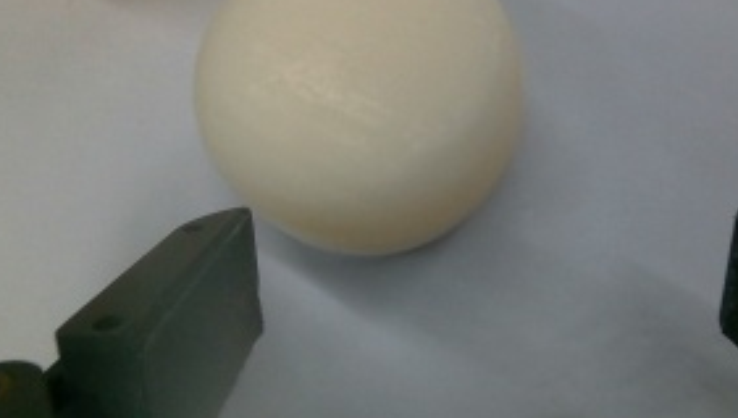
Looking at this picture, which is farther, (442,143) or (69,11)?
(69,11)

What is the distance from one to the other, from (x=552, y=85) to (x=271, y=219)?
0.251 feet

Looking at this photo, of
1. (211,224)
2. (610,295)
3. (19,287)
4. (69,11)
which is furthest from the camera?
(69,11)

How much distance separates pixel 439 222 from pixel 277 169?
0.032 meters

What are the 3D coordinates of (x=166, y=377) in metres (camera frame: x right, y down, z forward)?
(-0.023, 0.020, 0.070)

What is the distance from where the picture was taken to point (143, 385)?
6.6cm

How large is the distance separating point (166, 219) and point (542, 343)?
3.83 inches

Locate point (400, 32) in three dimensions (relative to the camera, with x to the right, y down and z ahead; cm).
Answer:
(0.6, -3.4, 10.9)

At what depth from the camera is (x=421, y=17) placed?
0.109m

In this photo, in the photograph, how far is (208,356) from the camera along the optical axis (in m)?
0.082

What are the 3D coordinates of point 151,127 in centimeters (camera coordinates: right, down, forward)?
(-5.8, -2.2, 16.1)

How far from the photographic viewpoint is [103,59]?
0.171 meters

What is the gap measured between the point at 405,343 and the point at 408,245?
2.7 centimetres

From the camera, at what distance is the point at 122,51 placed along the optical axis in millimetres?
170

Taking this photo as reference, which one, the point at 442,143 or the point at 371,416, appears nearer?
the point at 442,143

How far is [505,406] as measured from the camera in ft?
0.396

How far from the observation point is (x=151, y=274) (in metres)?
0.079

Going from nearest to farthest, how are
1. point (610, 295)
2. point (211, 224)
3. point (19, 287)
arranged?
point (211, 224)
point (610, 295)
point (19, 287)

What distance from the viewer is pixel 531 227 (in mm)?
129

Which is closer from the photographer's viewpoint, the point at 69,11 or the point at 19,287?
the point at 19,287

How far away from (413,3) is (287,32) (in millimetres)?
25

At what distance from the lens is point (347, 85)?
0.353 feet
